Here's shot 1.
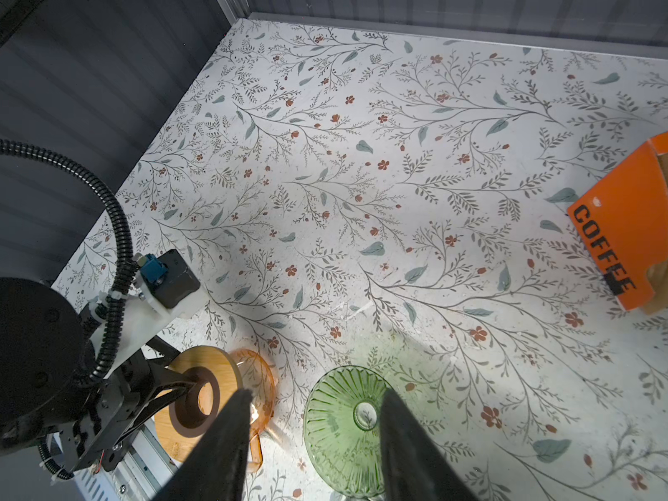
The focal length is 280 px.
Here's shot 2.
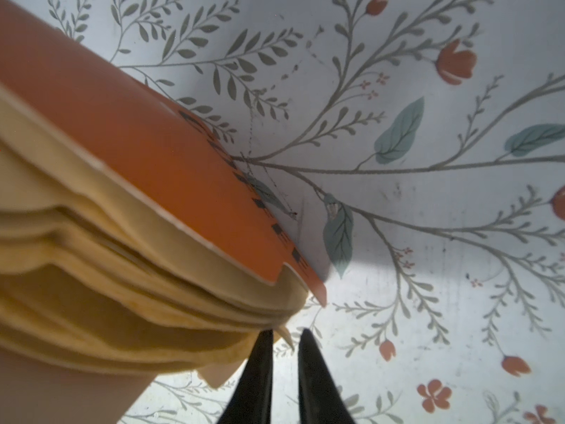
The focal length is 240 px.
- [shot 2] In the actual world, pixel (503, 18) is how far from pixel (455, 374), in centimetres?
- Just about 15.3 cm.
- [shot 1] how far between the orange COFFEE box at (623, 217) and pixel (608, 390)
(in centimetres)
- 15.1 cm
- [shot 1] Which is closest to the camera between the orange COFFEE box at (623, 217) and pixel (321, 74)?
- The orange COFFEE box at (623, 217) is closest.
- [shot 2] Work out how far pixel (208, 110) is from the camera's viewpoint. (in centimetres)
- Around 12.8 cm.
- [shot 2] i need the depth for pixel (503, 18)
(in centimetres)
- It's roughly 9.6 cm from the lens.
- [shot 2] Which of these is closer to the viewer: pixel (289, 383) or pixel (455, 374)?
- Pixel (455, 374), by the look of it.
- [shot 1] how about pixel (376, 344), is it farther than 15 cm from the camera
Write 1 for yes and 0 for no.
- 1
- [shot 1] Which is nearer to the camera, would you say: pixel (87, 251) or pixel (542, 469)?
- Pixel (542, 469), it seems.
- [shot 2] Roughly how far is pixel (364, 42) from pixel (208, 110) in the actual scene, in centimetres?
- 8.3 cm
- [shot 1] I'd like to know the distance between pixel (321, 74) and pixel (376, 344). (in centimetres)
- Around 45.6 cm, point to point.
